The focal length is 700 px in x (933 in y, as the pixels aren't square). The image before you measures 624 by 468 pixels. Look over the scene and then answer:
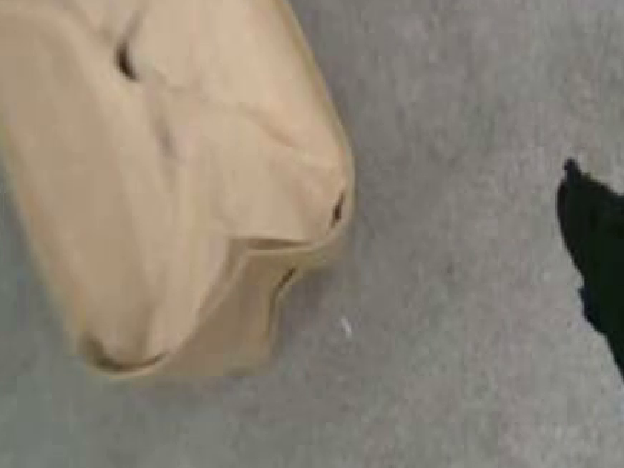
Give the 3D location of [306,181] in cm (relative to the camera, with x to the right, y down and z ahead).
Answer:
(-0.2, -1.2, 20.0)

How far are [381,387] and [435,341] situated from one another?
0.024 metres

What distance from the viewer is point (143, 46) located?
19.7cm

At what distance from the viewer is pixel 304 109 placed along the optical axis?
0.649 feet

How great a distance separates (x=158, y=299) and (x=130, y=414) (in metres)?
0.074

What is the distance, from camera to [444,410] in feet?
0.870

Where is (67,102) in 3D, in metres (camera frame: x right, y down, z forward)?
(-0.070, -0.029, 0.192)

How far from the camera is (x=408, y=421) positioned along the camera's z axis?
10.39 inches

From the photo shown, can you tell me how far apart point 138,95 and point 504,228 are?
14.5 centimetres

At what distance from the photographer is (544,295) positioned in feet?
0.888

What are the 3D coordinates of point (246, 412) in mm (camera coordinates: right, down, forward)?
(-25, 49, 258)

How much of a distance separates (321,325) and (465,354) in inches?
2.12

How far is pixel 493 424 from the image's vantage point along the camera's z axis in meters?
0.267

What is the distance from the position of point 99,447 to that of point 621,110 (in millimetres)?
218

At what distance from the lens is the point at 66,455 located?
0.251 meters

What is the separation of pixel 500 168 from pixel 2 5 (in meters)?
0.181

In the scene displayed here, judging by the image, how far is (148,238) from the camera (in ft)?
0.636

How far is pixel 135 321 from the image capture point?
19.2cm
